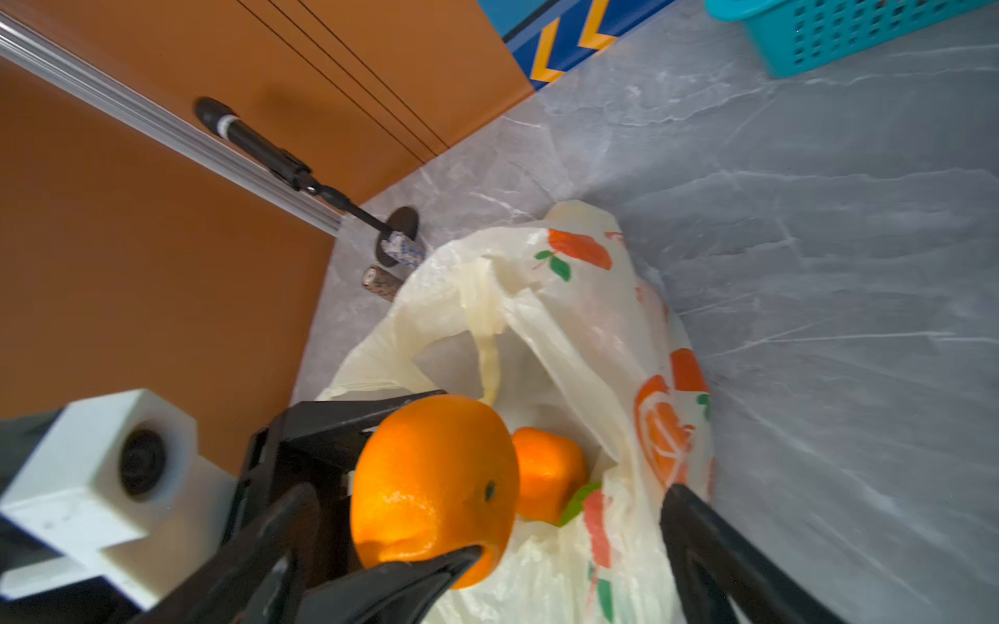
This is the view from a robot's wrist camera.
Should you shift left or right to be lined up with the orange seen at x=435, y=473?
To center on the orange seen at x=435, y=473, the arm must translate left.
Would the gripper still be short of the orange seen at x=435, y=473 after advancing 6 centimetres in the direction it points?
No.
